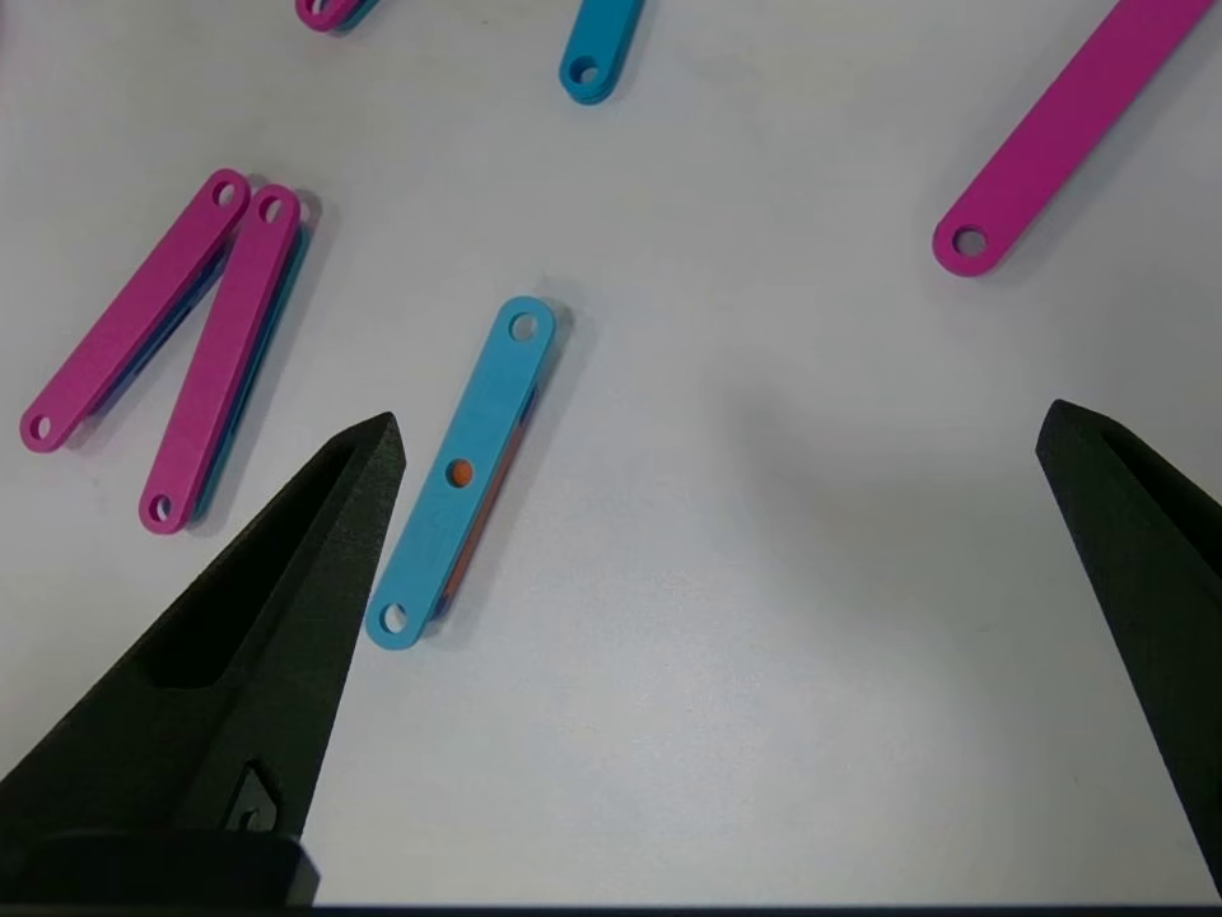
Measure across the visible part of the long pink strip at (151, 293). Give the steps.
Physical size: about 13.0 cm
Edge pixels: (31, 448), (243, 177)
Size in the image = sqrt((243 - 31)^2 + (448 - 177)^2) = 344 px
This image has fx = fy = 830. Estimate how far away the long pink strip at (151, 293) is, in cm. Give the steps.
Depth = focal length * physical size / size in the image = 830 * 13.0 / 344 = 31.4 cm
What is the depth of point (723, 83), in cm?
26.5
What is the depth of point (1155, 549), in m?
0.094
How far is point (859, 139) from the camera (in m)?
0.252
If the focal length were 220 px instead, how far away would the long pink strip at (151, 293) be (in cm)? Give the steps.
Depth = focal length * physical size / size in the image = 220 * 13.0 / 344 = 8.3 cm
